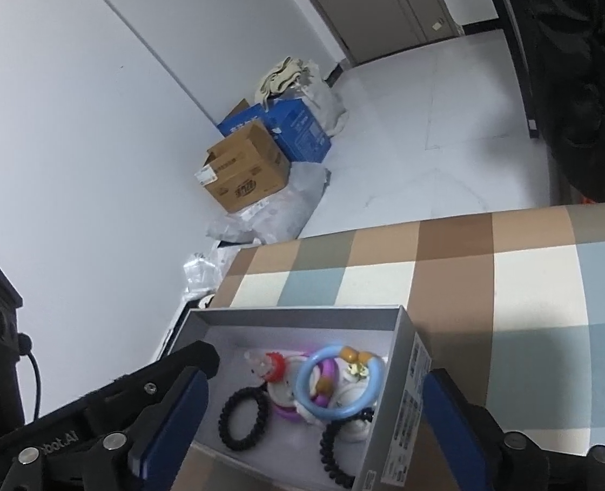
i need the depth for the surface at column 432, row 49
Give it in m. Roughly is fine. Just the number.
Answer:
1.75
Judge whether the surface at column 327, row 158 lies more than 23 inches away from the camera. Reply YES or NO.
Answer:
YES
